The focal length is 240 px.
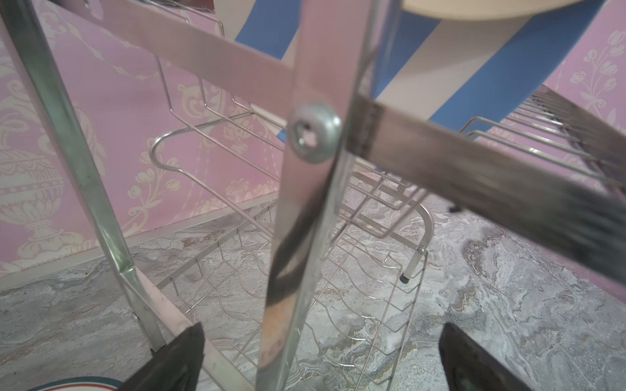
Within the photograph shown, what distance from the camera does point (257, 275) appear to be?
396mm

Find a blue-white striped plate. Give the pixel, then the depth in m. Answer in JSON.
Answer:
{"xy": [446, 61], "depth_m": 0.115}

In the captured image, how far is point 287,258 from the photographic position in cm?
6.2

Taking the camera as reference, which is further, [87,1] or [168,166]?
[168,166]

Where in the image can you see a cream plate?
(503, 1)

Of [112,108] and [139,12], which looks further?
[112,108]

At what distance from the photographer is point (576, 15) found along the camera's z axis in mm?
89

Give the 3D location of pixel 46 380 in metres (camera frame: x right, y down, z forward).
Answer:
(-0.274, 0.179, 0.257)

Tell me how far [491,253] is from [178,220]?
0.68 meters

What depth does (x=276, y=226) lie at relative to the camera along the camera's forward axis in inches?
2.30

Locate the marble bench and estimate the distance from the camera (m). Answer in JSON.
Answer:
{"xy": [540, 322], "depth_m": 0.421}

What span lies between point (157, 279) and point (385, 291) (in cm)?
35.9

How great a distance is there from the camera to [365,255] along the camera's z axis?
0.47 metres

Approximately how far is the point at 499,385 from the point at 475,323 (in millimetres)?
428

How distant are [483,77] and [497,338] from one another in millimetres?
443

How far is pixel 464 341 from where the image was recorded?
0.08 metres

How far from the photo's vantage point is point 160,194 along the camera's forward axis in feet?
1.39

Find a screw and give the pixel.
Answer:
(314,132)

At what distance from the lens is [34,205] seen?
32.8 cm

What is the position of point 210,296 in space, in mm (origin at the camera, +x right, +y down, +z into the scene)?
(-148, 137, 356)

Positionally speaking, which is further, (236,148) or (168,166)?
(236,148)
